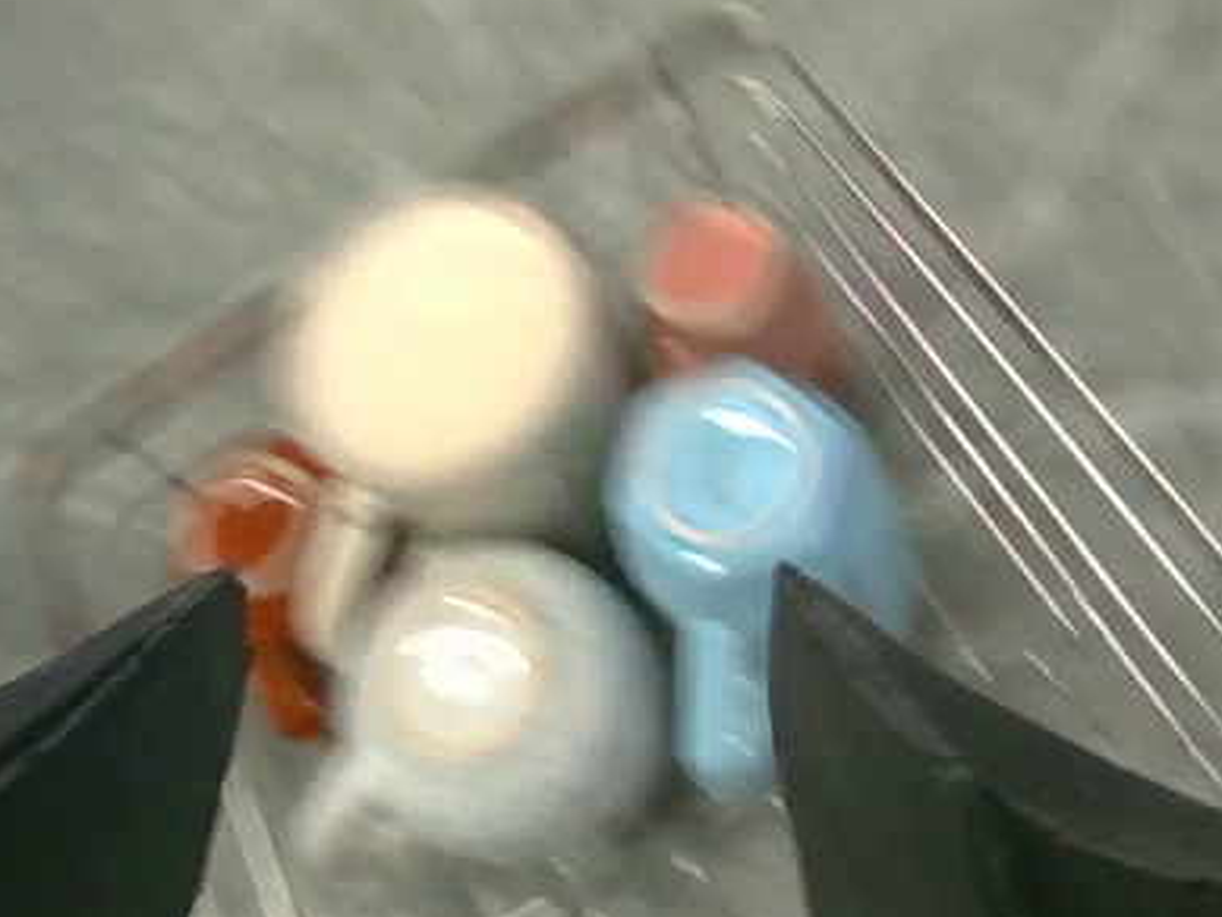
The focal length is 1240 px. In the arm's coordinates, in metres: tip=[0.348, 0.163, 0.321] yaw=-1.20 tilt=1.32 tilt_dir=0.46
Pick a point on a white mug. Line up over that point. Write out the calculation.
White mug: at (502, 697)
Where the gripper would land: (822, 865)
Gap right in the picture ~ -0.071 m
Gap up in the picture ~ 0.036 m
Picture right, in the arm's axes = (cos(yaw), sin(yaw)) = (cos(-1.20), sin(-1.20)) = (0.362, -0.932)
Picture up, in the arm's axes = (-sin(yaw), cos(yaw)) = (0.932, 0.362)
Move = gap right * picture right + gap up * picture up = -0.071 * (0.362, -0.932) + 0.036 * (0.932, 0.362) = (0.008, 0.079) m
Goal = tip + move = (0.348, 0.163) + (0.008, 0.079) = (0.356, 0.242) m
Distance to move = sqrt(0.008**2 + 0.079**2) = 0.079 m
Lined up before moving (within 0.02 m)? 0.079 >= 0.02, so no
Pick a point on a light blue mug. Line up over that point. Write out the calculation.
Light blue mug: at (741, 477)
Where the gripper would land: (822, 865)
Gap right in the picture ~ 0.004 m
Gap up in the picture ~ 0.085 m
Picture right, in the arm's axes = (cos(yaw), sin(yaw)) = (cos(-1.20), sin(-1.20)) = (0.362, -0.932)
Picture up, in the arm's axes = (-sin(yaw), cos(yaw)) = (0.932, 0.362)
Move = gap right * picture right + gap up * picture up = 0.004 * (0.362, -0.932) + 0.085 * (0.932, 0.362) = (0.081, 0.027) m
Goal = tip + move = (0.348, 0.163) + (0.081, 0.027) = (0.429, 0.190) m
Distance to move = sqrt(0.081**2 + 0.027**2) = 0.085 m
Lined up before moving (within 0.02 m)? 0.085 >= 0.02, so no
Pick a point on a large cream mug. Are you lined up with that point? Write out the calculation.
Large cream mug: at (451, 351)
Where the gripper would land: (822, 865)
Gap right in the picture ~ -0.081 m
Gap up in the picture ~ 0.138 m
Picture right, in the arm's axes = (cos(yaw), sin(yaw)) = (cos(-1.20), sin(-1.20)) = (0.362, -0.932)
Picture up, in the arm's axes = (-sin(yaw), cos(yaw)) = (0.932, 0.362)
Move = gap right * picture right + gap up * picture up = -0.081 * (0.362, -0.932) + 0.138 * (0.932, 0.362) = (0.099, 0.125) m
Goal = tip + move = (0.348, 0.163) + (0.099, 0.125) = (0.447, 0.288) m
Distance to move = sqrt(0.099**2 + 0.125**2) = 0.159 m
Lined up (within 0.02 m)? 0.159 >= 0.02, so no
